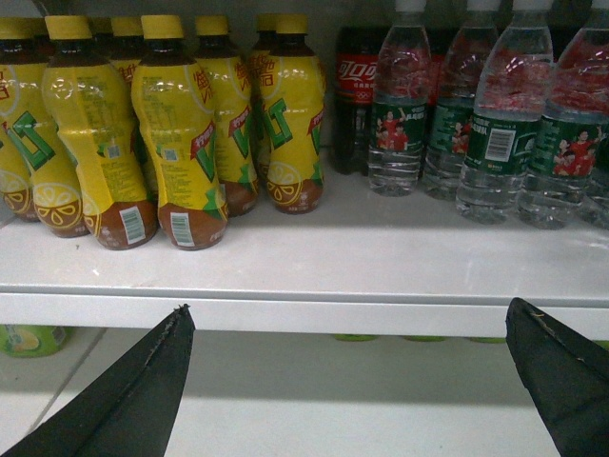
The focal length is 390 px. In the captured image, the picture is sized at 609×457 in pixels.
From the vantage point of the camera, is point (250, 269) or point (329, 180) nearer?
point (250, 269)

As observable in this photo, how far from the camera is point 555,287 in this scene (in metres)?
0.340

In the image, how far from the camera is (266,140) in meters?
0.433

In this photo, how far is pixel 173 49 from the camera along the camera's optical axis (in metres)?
0.306

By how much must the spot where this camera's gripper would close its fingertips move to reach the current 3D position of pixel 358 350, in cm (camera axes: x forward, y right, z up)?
(50.4, 6.4, -15.4)

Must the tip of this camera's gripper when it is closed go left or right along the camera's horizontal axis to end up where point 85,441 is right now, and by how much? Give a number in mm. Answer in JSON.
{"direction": "left", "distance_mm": 44}

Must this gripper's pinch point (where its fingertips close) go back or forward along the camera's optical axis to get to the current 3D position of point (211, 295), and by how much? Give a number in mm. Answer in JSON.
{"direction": "forward", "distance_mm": 236}

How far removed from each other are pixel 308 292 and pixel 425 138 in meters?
0.267

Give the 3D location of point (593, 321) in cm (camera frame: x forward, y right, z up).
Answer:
(32.6, 24.2, -7.1)

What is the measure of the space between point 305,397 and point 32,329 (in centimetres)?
41.5

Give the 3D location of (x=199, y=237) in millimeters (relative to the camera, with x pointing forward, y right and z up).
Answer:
(374, -110, 1)

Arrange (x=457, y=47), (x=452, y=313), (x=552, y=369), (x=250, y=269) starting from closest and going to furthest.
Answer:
1. (x=552, y=369)
2. (x=452, y=313)
3. (x=250, y=269)
4. (x=457, y=47)

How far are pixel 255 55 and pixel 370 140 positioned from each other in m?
0.175

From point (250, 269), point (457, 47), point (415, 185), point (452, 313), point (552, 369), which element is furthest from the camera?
point (415, 185)

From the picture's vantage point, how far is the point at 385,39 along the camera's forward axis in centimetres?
42.5

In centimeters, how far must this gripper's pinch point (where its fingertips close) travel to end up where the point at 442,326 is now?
26.0

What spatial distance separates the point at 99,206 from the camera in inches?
14.10

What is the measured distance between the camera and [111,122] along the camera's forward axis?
0.328 metres

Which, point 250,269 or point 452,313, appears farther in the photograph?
point 250,269

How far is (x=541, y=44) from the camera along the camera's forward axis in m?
0.353

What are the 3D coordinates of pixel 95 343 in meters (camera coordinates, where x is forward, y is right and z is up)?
(0.608, -0.344, -0.167)

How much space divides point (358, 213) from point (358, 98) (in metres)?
0.153

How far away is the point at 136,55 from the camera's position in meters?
0.356

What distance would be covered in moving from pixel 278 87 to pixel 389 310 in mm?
236

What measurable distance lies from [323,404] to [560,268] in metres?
0.341

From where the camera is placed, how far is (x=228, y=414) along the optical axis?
51.4cm

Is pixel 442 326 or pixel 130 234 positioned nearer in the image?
pixel 442 326
